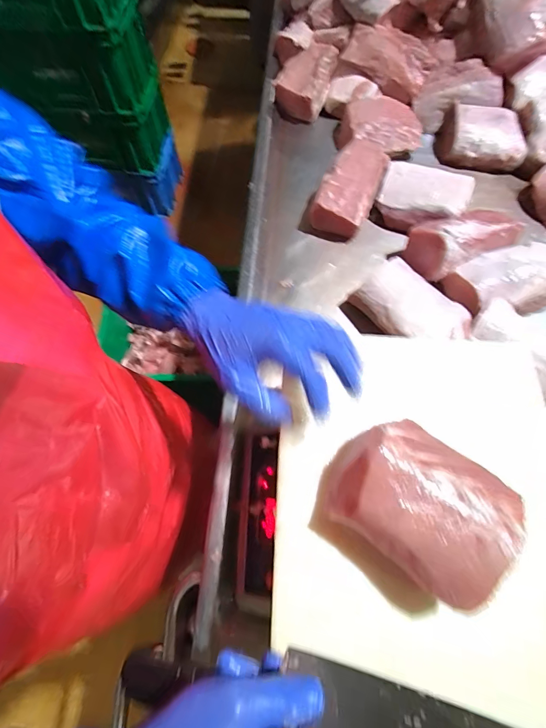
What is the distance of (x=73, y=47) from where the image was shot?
3.505ft

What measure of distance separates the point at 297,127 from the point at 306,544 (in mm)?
837

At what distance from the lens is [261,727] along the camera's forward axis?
0.22 meters

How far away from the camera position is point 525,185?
0.71m

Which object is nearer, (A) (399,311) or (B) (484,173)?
(A) (399,311)

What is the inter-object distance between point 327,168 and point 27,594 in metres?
0.76

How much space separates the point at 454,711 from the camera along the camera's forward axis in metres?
0.22

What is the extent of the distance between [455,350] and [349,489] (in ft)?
0.80

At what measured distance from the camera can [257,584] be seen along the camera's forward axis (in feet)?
1.35

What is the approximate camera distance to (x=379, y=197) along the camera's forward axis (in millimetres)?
642

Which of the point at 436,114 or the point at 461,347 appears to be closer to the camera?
the point at 461,347

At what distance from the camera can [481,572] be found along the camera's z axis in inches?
10.96

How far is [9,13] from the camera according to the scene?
1035 millimetres

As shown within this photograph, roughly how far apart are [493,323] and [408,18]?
67.8 centimetres

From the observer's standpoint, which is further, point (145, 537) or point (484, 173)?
point (484, 173)

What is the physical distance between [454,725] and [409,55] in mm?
999

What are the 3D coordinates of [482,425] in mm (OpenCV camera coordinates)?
(271, 79, 461)

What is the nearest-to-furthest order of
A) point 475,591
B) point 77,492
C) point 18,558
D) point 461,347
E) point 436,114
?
point 18,558 < point 77,492 < point 475,591 < point 461,347 < point 436,114

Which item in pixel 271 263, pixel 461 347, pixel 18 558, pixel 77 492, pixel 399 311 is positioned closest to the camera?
pixel 18 558

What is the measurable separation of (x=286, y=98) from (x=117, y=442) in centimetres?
82.5

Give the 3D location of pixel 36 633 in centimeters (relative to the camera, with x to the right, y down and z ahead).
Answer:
(-14.2, 16.2, 21.4)

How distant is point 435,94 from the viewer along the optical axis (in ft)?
2.38

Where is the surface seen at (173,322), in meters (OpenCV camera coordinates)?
(-0.089, -0.037, 0.318)
